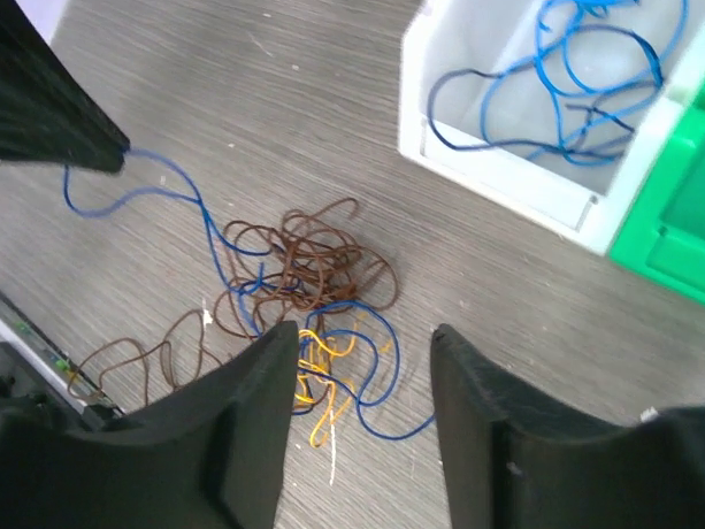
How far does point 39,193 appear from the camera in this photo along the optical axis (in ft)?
1.55

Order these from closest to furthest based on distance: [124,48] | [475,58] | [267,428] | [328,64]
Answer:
[267,428]
[475,58]
[328,64]
[124,48]

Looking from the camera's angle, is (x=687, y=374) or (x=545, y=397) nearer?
(x=545, y=397)

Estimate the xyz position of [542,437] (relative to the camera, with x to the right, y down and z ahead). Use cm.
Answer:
(2.3, 2.1, 5.9)

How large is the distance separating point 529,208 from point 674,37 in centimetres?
11.6

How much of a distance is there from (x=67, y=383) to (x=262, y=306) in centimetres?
20.1

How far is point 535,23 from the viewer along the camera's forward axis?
0.28 meters

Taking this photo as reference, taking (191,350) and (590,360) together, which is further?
(191,350)

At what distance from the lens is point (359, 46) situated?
1.102ft

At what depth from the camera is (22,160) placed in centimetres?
22.4

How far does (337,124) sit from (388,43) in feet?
0.20

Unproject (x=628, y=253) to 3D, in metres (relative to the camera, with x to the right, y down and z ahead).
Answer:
(0.120, -0.005, 0.211)

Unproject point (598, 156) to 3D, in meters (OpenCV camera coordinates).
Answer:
(0.127, -0.055, 0.251)

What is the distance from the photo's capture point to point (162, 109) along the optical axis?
0.41 m

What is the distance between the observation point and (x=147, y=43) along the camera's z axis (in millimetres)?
434

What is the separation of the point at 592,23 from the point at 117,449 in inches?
12.00

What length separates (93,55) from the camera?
0.47 metres

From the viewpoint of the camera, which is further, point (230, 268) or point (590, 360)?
point (230, 268)

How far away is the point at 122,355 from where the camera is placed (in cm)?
39.0

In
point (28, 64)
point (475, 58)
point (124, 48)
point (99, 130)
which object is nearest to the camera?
point (28, 64)

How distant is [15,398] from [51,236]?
14.2cm

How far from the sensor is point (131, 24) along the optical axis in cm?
44.9

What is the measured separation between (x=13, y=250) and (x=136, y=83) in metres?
0.20
